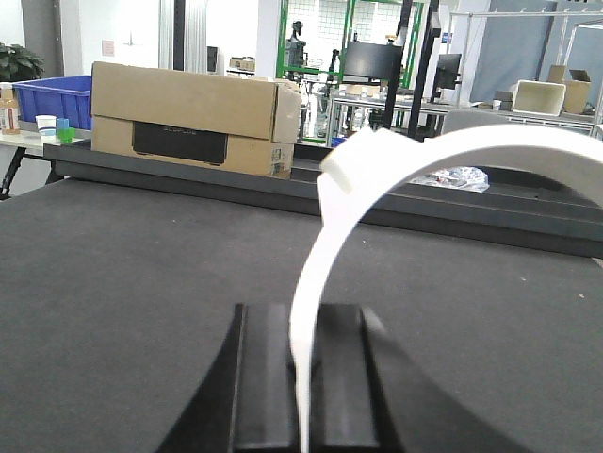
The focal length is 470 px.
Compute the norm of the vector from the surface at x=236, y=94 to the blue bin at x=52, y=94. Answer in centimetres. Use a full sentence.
Going straight from the surface at x=236, y=94 to the blue bin at x=52, y=94 covers 111.7 cm.
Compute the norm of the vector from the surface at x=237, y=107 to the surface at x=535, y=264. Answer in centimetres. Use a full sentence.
Going straight from the surface at x=237, y=107 to the surface at x=535, y=264 covers 72.0 cm.
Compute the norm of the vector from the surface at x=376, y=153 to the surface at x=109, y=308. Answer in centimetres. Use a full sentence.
Going straight from the surface at x=376, y=153 to the surface at x=109, y=308 covers 63.2 cm.
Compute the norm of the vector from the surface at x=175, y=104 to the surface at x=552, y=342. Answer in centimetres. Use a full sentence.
Going straight from the surface at x=175, y=104 to the surface at x=552, y=342 covers 91.0 cm.
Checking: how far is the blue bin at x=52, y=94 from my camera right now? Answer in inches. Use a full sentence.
The camera sees the blue bin at x=52, y=94 at a depth of 72.1 in.
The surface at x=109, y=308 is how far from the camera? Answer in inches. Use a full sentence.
Looking through the camera, the surface at x=109, y=308 is about 26.0 in away.
